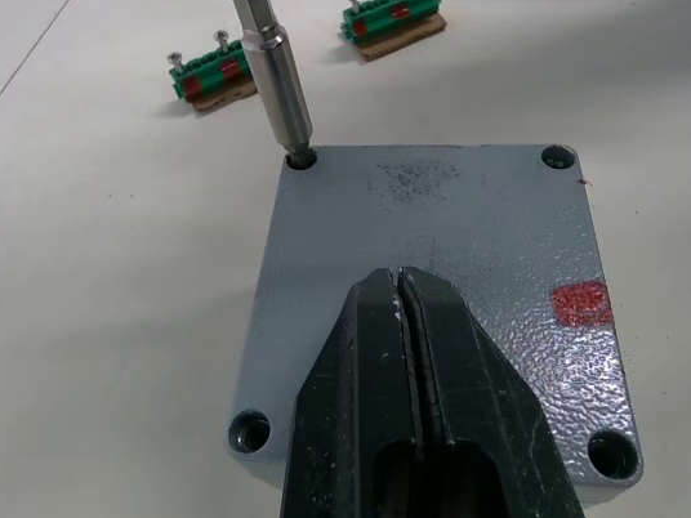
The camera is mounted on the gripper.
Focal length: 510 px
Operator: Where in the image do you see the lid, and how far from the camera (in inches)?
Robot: (450, 227), 4 inches
